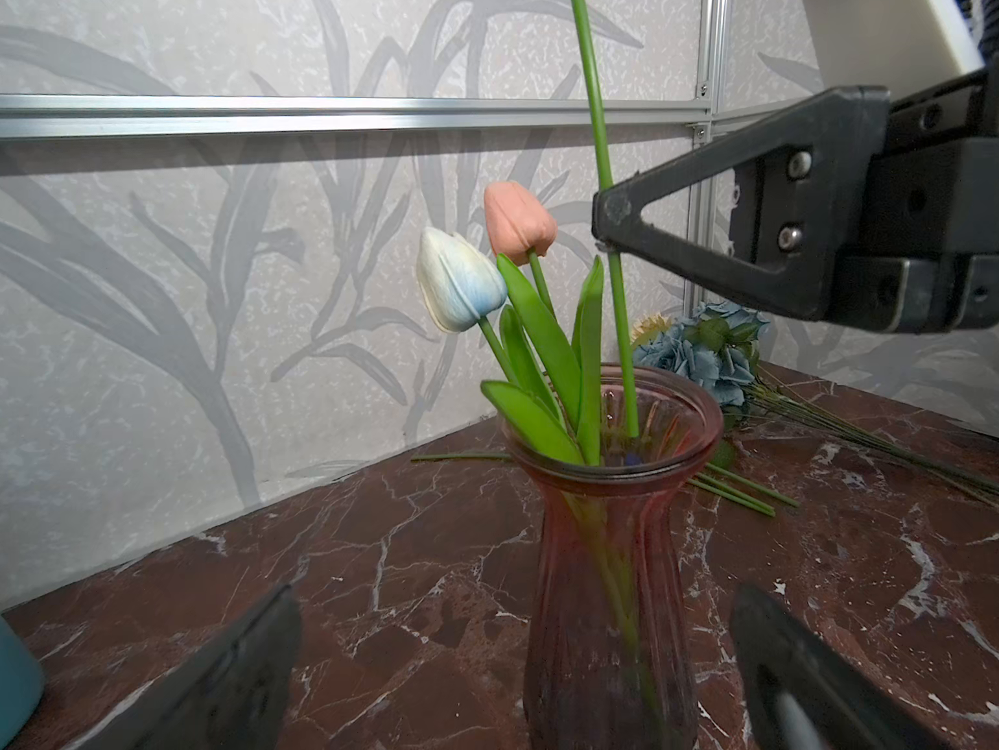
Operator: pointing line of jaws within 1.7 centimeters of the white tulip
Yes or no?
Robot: no
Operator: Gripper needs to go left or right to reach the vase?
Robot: Right, that's it.
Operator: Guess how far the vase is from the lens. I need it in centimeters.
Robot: That's 19.6 centimeters.
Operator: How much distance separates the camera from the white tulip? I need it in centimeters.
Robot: It's roughly 18.0 centimeters from the lens.
